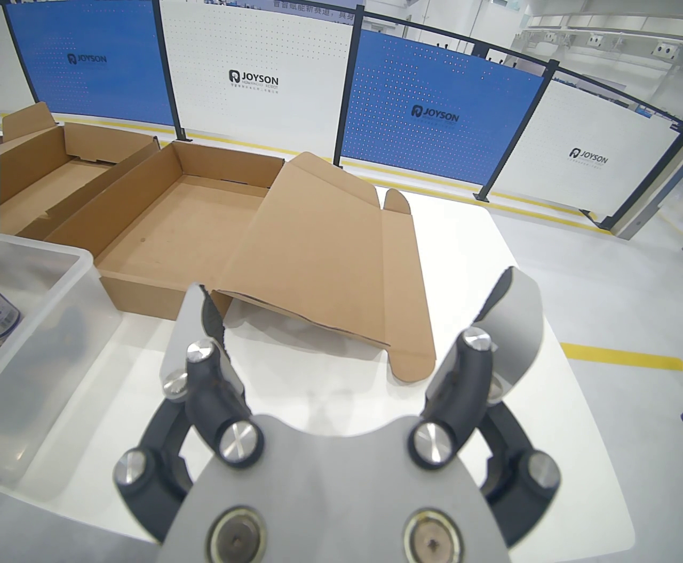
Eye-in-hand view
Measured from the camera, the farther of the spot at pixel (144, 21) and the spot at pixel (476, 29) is the spot at pixel (476, 29).
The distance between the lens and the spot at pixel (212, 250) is thirty-seven centimetres.
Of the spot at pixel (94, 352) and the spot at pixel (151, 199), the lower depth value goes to the spot at pixel (94, 352).
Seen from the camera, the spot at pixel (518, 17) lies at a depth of two hundred nineteen centimetres.
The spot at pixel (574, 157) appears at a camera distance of two hundred nine centimetres.
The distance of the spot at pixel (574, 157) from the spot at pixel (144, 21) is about three hundred sixty-seven centimetres.
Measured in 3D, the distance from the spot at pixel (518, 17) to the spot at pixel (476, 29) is forty-three centimetres.
